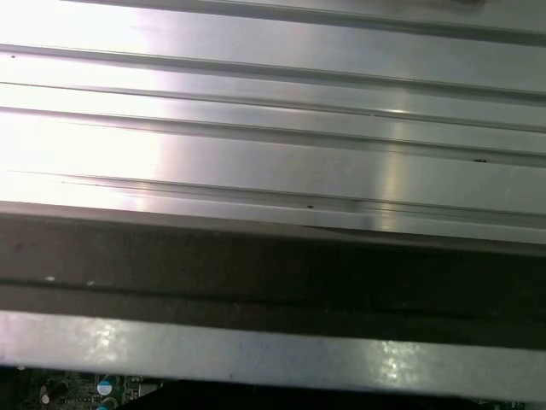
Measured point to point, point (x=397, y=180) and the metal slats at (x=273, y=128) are 8.7 cm apart.
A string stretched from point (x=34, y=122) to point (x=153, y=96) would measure 7.7 cm.
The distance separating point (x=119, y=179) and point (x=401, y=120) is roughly 18.5 cm.
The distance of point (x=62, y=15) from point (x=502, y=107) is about 28.8 cm.
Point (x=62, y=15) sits 21.1 cm from the camera.
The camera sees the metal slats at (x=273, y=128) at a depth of 21.7 cm.
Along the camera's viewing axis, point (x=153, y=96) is 21.5 cm out.
